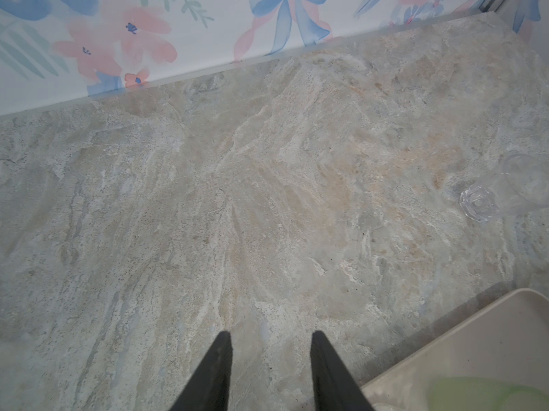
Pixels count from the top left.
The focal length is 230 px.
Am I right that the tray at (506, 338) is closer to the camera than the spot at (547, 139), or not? Yes
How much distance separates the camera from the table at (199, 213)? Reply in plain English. Estimated at 291mm.
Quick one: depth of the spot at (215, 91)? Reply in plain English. Approximately 366mm.
